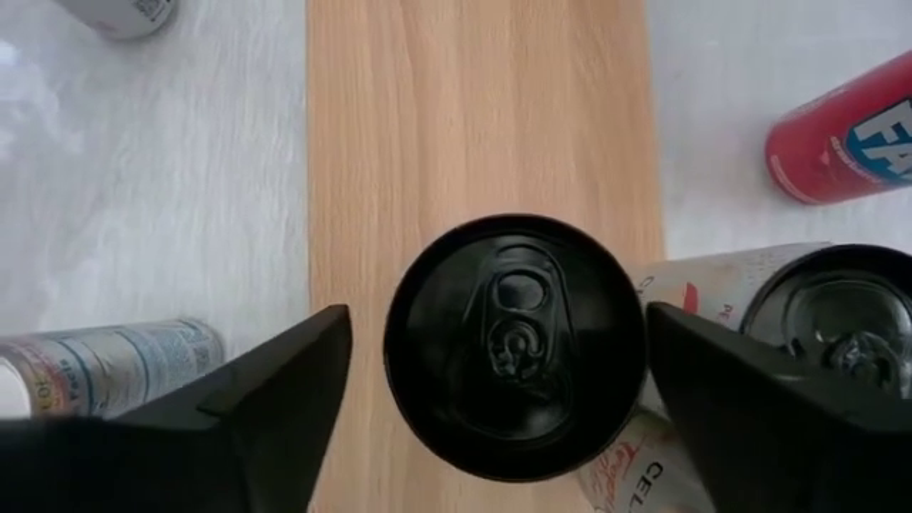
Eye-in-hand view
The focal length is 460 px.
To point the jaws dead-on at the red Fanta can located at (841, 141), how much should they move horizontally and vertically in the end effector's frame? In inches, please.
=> 7.6 in to the right, then 1.1 in up.
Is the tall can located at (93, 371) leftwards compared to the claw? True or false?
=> True.
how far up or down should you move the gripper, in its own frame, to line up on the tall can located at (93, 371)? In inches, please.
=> 2.1 in down.
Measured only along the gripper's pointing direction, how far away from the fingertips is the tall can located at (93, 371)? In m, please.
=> About 0.060 m.
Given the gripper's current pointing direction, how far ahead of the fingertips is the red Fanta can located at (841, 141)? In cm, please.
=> About 15.3 cm.
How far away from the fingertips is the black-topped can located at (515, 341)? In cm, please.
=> About 0.9 cm.
